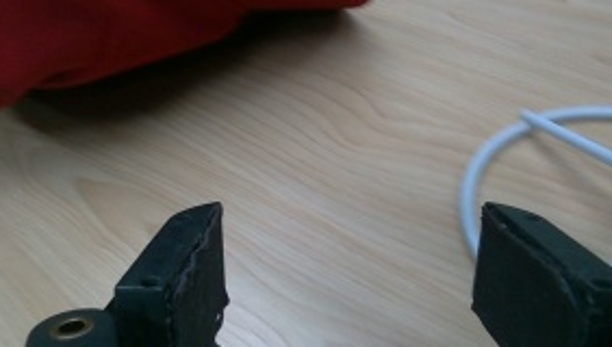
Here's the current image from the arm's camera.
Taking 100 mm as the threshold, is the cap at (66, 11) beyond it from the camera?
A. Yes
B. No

A

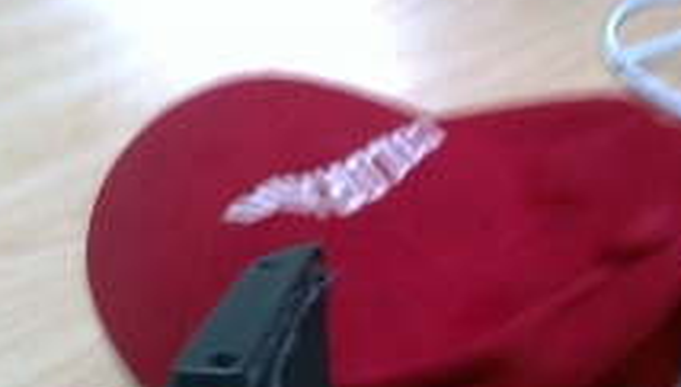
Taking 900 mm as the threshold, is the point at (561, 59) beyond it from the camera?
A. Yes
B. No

B

